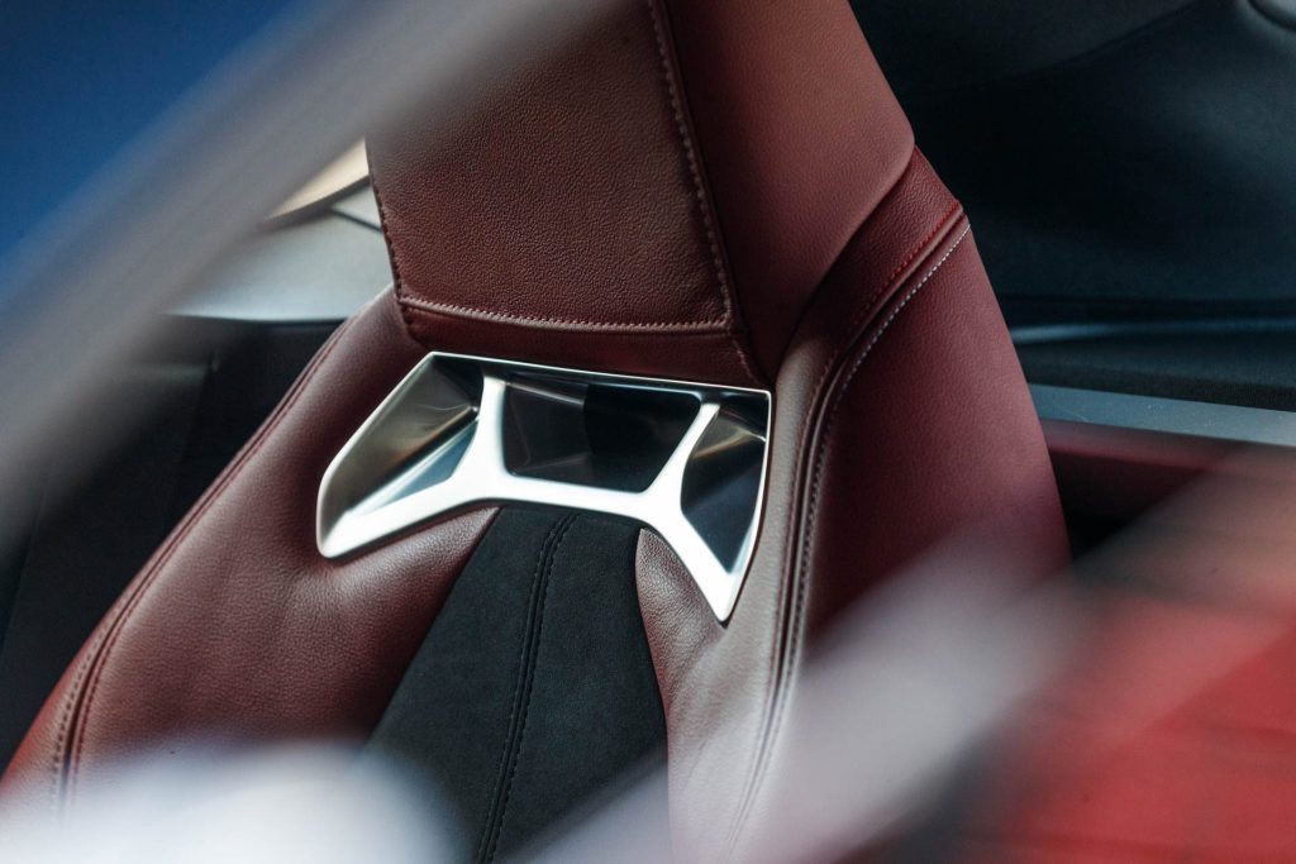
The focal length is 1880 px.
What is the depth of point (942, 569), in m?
0.808
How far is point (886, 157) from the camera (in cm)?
82.4
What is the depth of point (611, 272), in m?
0.827
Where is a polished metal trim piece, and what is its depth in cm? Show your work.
Position in the image: (557, 457)
Edge pixels: (343, 449), (763, 469)
Apparent size = sqrt((763 - 343)^2 + (469 - 449)^2) = 420 px
True size ≈ 21.0 cm
Distance = focal length * true size / apparent size = 1880 * 21.0 / 420 = 94.0 cm
